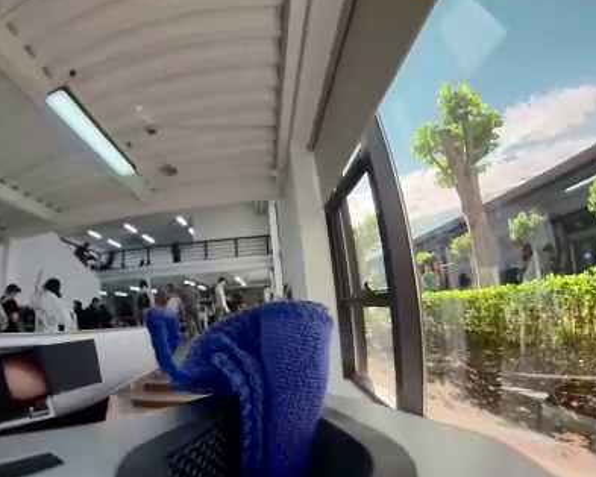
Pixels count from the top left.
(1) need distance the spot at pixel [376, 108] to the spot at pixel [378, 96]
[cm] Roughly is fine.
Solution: 6 cm
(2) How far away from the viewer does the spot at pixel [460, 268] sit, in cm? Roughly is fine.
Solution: 88 cm
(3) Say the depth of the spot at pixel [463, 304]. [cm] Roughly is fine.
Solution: 83 cm
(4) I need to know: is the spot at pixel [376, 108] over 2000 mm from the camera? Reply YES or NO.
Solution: NO
